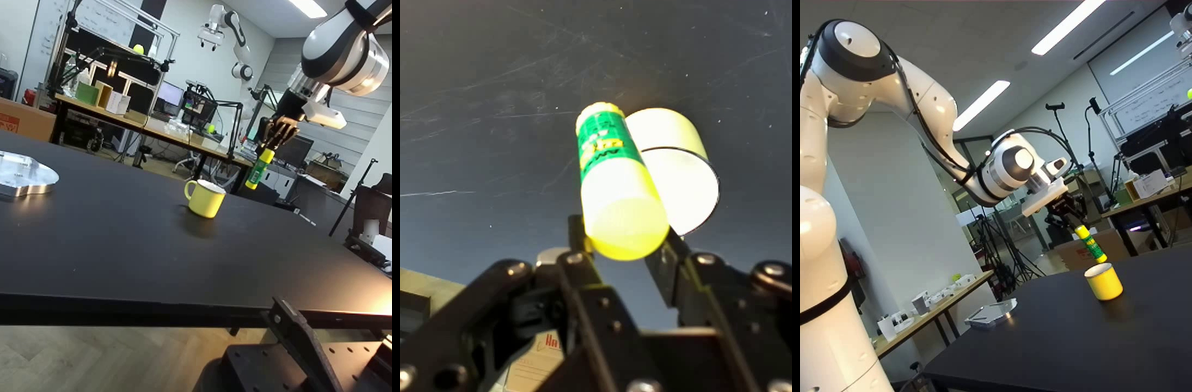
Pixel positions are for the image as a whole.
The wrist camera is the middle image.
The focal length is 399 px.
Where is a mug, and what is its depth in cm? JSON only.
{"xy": [685, 186], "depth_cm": 32.1}
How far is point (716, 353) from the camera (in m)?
0.090
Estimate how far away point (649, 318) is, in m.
0.564
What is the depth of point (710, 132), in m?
0.382
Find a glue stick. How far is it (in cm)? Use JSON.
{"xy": [614, 163], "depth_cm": 15.9}
